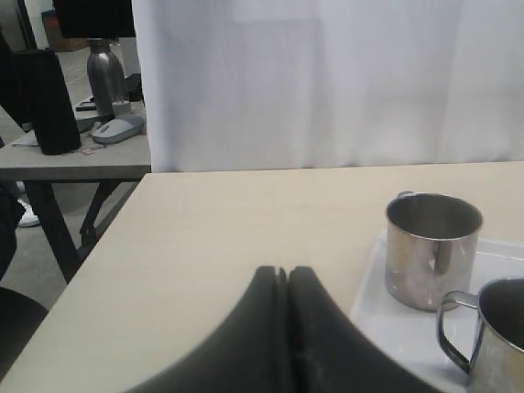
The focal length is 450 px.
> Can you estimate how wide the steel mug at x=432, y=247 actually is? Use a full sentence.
The steel mug at x=432, y=247 is roughly 77 millimetres across.
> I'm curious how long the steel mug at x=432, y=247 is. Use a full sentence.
A ruler laid along the steel mug at x=432, y=247 would read about 111 millimetres.
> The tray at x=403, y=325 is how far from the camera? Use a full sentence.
The tray at x=403, y=325 sits 407 millimetres from the camera.
